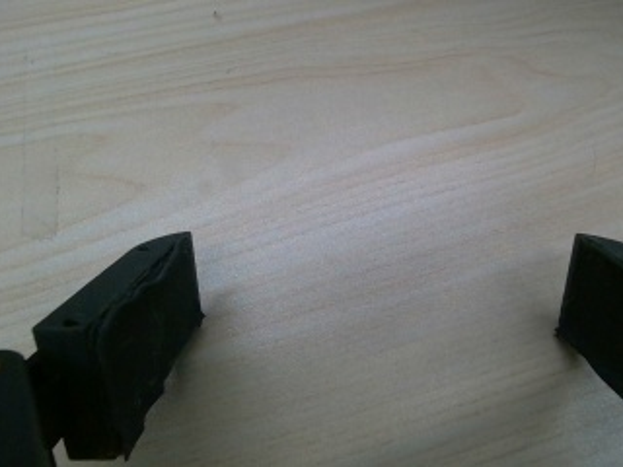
Estimate the real-world distance between the point at (503, 137) and the point at (59, 162).
A: 62 millimeters
B: 132 millimeters
Answer: B
Estimate the real-world distance between the point at (421, 411) and the point at (610, 63).
A: 129 millimeters
B: 234 millimeters
Answer: A
Estimate the real-world distance between the point at (328, 90) and the point at (135, 218).
A: 70 millimeters
B: 48 millimeters
Answer: A
what is distance of the point at (59, 162) to the camera
A: 74 millimeters
B: 129 millimeters
C: 225 millimeters
Answer: B
How far off is the point at (421, 411) from whoever took this picture?
A: 153 millimeters
B: 33 millimeters
C: 55 millimeters
D: 92 millimeters
Answer: D
In this picture, how far from the camera is the point at (610, 63)?
A: 132 millimeters
B: 249 millimeters
Answer: A
Depth estimate for the point at (503, 137), please.
A: 78 millimeters
B: 122 millimeters
C: 191 millimeters
D: 299 millimeters
Answer: B
